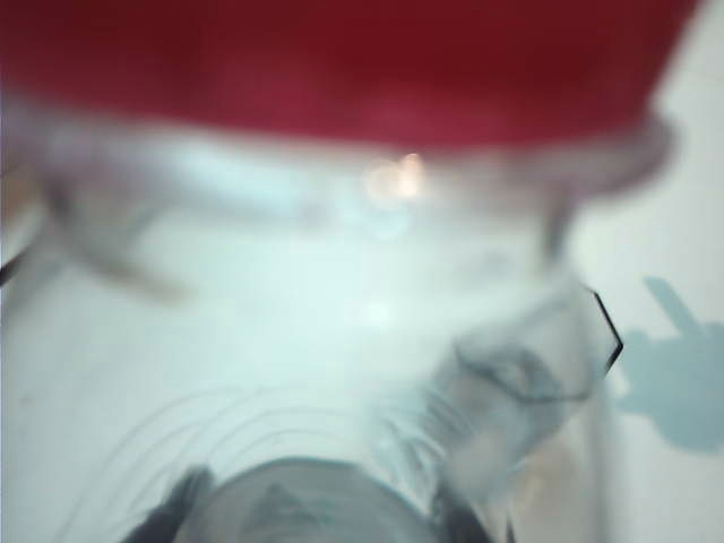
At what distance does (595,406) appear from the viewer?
325 millimetres

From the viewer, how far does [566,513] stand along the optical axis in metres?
0.281

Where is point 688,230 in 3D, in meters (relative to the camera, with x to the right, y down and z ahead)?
(0.273, -0.037, 0.444)

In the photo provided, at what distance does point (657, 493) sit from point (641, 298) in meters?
0.149

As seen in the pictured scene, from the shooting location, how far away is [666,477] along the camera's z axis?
299 mm

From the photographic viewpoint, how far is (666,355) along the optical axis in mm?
355

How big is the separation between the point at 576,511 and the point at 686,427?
9.9cm

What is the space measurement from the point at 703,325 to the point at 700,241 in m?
0.096

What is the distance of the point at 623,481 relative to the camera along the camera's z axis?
295 mm

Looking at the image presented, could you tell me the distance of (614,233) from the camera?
43.2 centimetres

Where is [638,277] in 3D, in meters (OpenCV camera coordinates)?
(0.208, 0.004, 0.402)

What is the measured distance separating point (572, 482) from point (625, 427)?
0.178 feet

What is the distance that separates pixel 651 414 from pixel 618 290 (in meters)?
0.101

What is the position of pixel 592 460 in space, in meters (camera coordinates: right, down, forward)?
(0.129, 0.110, 0.302)

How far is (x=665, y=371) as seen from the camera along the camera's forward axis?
34.7 cm

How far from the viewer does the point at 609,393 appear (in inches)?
13.09

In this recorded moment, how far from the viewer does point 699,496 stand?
0.293m
